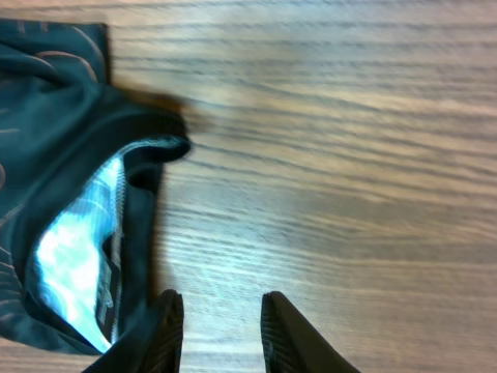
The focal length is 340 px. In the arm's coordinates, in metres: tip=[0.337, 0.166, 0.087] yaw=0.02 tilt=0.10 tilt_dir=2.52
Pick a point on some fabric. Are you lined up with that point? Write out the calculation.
Fabric: at (15, 125)
Spot straight below the gripper: (235, 186)
Offset right in the picture: about -0.120 m
Offset up in the picture: about 0.031 m
Picture right, in the arm's axes = (cos(yaw), sin(yaw)) = (cos(0.02), sin(0.02)) = (1.000, 0.020)
Picture up, in the arm's axes = (-sin(yaw), cos(yaw)) = (-0.020, 1.000)
Move = offset right * picture right + offset up * picture up = -0.120 * (1.000, 0.020) + 0.031 * (-0.020, 1.000) = (-0.121, 0.029) m
New position = tip + move = (0.337, 0.166) + (-0.121, 0.029) = (0.216, 0.195) m
Distance to move = sqrt((-0.121)^2 + 0.029^2) = 0.124 m
Lined up (within 0.02 m)? 0.124 >= 0.02, so no
